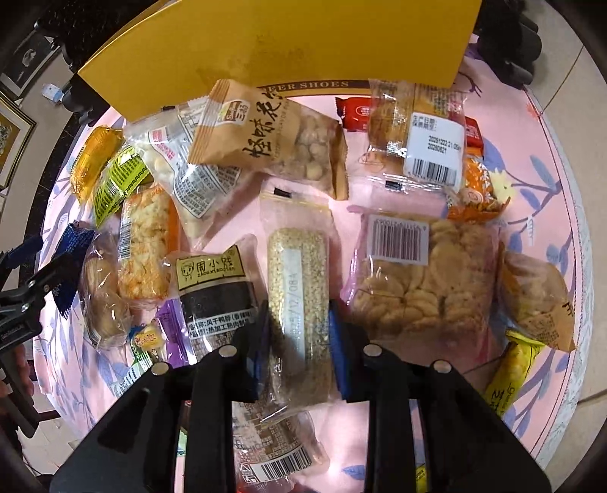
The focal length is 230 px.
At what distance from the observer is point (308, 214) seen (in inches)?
5.41

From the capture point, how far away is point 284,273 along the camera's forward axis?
0.110 meters

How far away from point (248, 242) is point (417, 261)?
3.96 inches

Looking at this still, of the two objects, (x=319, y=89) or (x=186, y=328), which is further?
(x=319, y=89)

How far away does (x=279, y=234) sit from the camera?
11.7 centimetres

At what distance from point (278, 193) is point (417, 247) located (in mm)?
89

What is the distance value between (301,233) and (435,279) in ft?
0.237

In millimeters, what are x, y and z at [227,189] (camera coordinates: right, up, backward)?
(-42, 34, -127)

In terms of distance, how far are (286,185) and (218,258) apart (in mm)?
67

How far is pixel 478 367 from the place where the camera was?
10.5cm

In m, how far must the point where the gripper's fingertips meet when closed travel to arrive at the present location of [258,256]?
0.044

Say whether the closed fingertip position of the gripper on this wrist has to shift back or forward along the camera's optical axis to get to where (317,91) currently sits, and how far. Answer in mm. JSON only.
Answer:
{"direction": "forward", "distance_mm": 35}

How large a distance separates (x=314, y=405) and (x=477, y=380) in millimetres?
111

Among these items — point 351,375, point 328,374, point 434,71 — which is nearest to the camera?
point 351,375

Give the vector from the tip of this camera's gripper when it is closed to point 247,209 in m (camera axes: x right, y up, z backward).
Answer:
(-0.037, 0.062, -0.023)

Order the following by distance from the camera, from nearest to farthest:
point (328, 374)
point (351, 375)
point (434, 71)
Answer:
point (351, 375) < point (328, 374) < point (434, 71)

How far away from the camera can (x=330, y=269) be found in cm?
13.4

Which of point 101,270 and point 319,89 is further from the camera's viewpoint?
point 319,89

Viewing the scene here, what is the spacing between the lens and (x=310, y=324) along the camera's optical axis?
10.3 cm

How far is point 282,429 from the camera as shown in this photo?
0.315 feet

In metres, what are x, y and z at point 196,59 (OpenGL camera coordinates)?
(-0.080, 0.144, -0.121)

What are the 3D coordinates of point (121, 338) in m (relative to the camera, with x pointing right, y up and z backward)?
(-0.128, -0.064, -0.120)

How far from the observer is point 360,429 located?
109mm

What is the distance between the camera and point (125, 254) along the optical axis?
130 millimetres

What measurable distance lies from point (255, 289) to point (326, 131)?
10.9 centimetres

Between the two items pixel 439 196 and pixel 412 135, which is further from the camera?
pixel 439 196

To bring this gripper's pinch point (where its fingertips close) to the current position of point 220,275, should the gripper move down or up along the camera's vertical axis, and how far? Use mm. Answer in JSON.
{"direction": "up", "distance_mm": 22}
